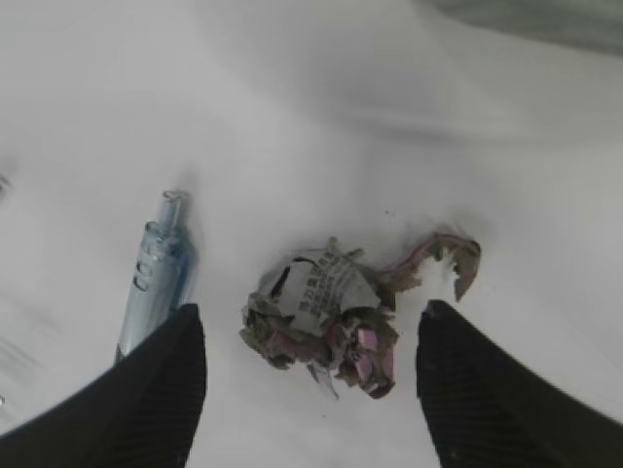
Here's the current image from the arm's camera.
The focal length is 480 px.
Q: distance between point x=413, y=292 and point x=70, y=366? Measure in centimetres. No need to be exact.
About 12 centimetres.
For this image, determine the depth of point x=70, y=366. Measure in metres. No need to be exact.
About 0.17 metres.
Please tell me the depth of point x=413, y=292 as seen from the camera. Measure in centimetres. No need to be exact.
About 15 centimetres.
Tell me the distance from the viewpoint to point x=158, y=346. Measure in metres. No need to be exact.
About 0.09 metres.
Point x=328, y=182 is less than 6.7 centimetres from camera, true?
Nope.
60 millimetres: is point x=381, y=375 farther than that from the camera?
Yep.
